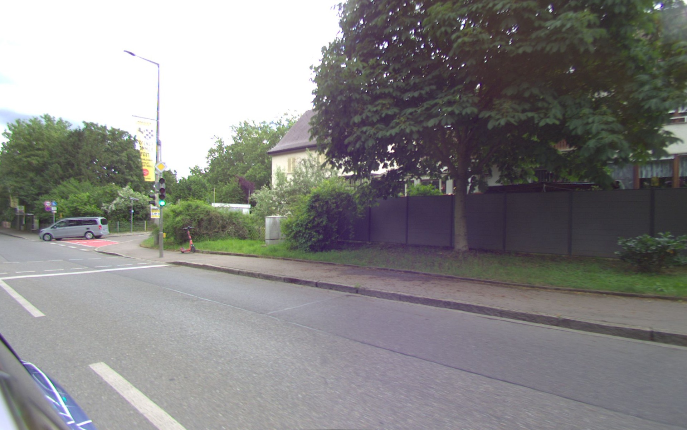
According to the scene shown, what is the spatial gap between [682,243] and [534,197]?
152 inches

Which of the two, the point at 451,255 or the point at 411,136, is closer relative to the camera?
the point at 411,136

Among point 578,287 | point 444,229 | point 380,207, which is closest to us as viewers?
point 578,287

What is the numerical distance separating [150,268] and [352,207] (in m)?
7.56

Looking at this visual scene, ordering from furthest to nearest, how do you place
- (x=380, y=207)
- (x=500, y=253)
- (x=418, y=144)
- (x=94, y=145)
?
(x=94, y=145), (x=380, y=207), (x=500, y=253), (x=418, y=144)

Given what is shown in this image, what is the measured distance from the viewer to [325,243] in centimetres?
1371

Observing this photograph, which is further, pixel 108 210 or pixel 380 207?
pixel 108 210

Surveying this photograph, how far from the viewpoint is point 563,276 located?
26.6 ft

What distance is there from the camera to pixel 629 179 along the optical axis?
1518 centimetres

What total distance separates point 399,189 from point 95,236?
3089cm

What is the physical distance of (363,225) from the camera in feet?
50.9

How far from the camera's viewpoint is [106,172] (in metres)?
47.9

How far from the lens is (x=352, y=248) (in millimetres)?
14607

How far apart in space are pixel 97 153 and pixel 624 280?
55437 mm

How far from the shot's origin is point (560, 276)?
8.11 meters

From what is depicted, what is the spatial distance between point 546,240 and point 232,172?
6932cm

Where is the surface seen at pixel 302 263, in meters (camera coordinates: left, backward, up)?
(1.22, -12.06, -1.64)

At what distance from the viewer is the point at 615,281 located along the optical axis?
7311 mm

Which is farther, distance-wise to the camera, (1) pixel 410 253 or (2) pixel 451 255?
(1) pixel 410 253

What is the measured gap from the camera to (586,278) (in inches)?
308

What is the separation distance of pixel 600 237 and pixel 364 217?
769cm

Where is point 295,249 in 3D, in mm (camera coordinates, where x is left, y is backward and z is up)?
(1836, -15200, -1476)

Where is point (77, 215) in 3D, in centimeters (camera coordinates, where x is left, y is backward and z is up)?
(2676, -3665, -13)
